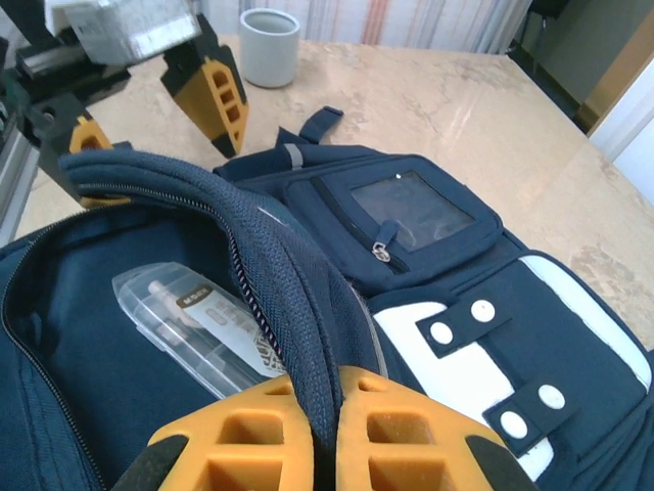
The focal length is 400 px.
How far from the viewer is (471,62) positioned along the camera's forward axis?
2.205 feet

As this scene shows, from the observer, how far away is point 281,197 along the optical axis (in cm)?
30.7

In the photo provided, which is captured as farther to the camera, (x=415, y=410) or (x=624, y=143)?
(x=624, y=143)

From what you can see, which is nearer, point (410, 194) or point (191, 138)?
point (410, 194)

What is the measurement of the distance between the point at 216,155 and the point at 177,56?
20.5 centimetres

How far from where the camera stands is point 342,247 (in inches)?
10.97

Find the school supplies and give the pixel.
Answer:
(194, 317)

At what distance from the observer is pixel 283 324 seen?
0.075 metres

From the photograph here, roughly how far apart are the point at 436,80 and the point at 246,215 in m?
0.611

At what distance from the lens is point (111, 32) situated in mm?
155

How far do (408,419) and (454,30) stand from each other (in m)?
0.767

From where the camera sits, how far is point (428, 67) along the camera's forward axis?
64.1 cm

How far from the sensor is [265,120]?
1.603 ft

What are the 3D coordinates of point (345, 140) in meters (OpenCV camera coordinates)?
(0.021, -0.125, 0.484)

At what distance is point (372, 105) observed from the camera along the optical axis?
21.34 inches

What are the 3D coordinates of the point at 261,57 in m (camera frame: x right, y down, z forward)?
(-0.085, -0.235, 0.500)

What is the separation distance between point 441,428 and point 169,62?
24.2 cm

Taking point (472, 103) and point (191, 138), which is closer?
point (191, 138)
